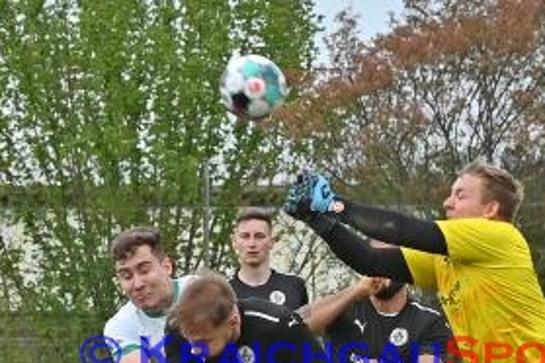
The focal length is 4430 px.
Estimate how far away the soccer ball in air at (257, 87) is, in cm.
1759.4
